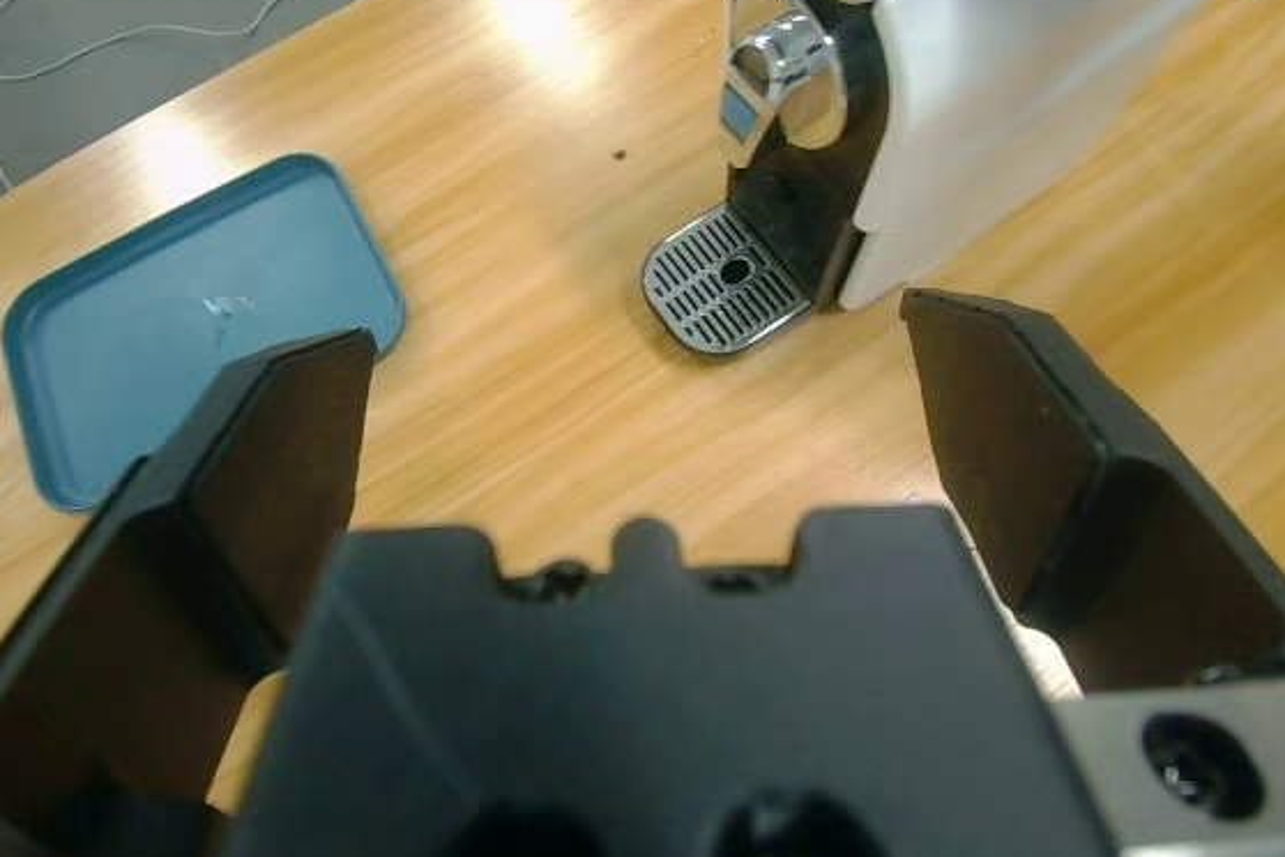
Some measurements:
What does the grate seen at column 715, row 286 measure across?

7.2 cm.

